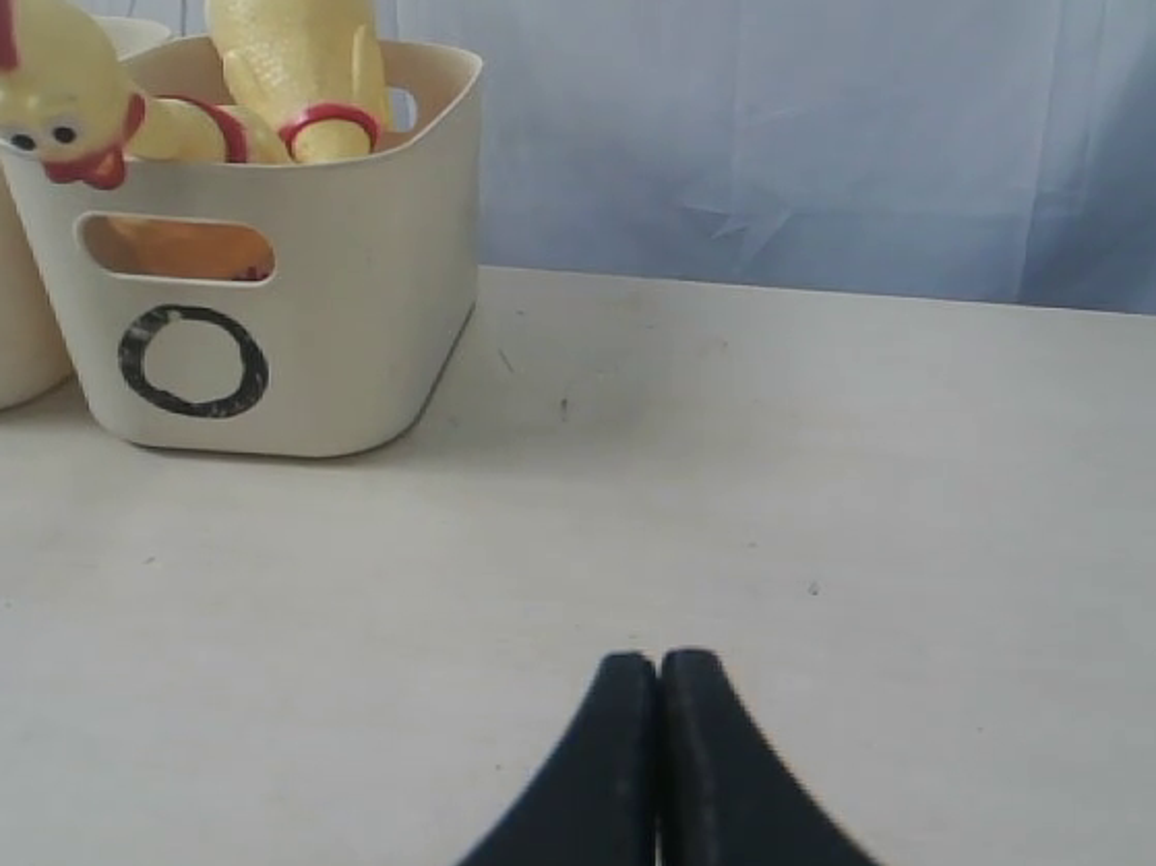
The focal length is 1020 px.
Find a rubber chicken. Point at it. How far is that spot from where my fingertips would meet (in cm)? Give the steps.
Where the fingertips would meet: pixel (653, 723), depth ≈ 12.0 cm
Rubber chicken: pixel (300, 60), depth ≈ 52.0 cm
Ahead = object depth - fingertip depth = 52.0 - 12.0 = 40.0 cm
Right of the fingertips ≈ -18.0 cm
Down from the fingertips ≈ -23.1 cm
Distance = √(ahead² + right² + down²) = √(40.0² + (-18.0)² + (-23.1)²) = 49.6 cm
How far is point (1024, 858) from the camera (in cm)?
31.8
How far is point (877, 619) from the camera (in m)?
0.408
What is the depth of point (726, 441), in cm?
51.6
